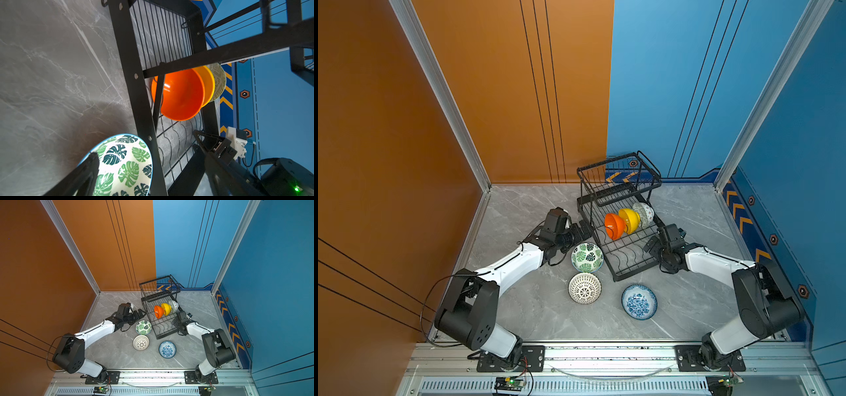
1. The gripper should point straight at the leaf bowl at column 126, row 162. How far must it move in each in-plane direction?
1.9 inches to the left, then 4.0 inches down
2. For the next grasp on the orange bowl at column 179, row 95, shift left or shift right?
right
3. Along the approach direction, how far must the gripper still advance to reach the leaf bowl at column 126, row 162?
2.5 inches
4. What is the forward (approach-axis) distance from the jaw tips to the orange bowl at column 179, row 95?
6.4 inches
